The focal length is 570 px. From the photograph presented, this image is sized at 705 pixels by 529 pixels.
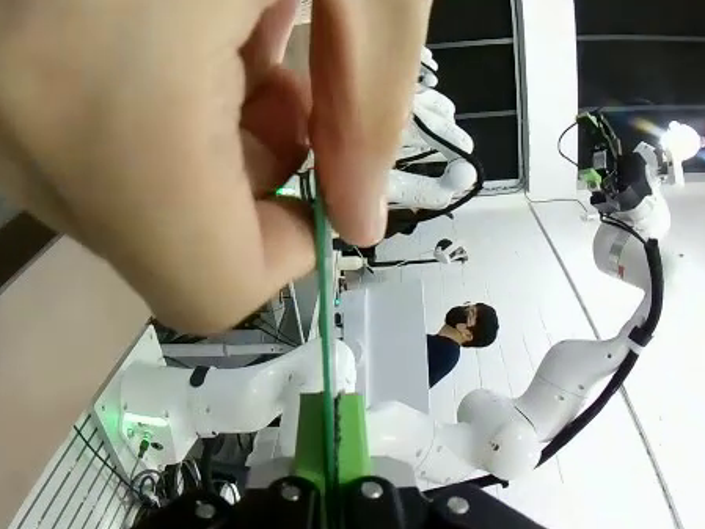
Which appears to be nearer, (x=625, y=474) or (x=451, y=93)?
(x=625, y=474)

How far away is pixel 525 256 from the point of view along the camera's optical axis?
5260 mm

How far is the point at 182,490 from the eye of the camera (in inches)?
42.76

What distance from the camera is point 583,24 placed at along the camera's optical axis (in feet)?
17.926

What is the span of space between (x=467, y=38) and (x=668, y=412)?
435.7cm

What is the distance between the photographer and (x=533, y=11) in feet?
17.936

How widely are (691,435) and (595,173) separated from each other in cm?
311.9

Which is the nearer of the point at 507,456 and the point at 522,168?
the point at 507,456

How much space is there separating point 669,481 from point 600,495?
452 millimetres

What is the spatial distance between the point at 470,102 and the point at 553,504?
14.919 ft

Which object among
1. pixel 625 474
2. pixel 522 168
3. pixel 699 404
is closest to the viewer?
pixel 625 474

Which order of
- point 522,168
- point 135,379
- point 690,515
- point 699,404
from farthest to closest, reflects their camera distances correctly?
point 522,168
point 699,404
point 690,515
point 135,379

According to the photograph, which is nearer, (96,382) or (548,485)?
(96,382)

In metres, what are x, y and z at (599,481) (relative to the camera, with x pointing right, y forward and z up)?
(1.454, 2.954, -1.278)

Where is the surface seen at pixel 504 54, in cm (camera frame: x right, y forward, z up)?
(169.6, 581.0, 231.1)

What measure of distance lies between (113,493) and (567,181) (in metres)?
6.305

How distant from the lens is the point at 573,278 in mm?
4803

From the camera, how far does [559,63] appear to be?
568.6 centimetres

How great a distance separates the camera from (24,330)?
19.63 inches

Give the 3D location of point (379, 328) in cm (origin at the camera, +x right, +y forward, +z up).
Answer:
(11.3, 236.5, -27.0)

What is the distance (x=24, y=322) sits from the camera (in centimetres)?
49.9

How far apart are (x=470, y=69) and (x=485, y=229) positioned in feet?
5.912

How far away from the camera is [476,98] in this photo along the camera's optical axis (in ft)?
19.978
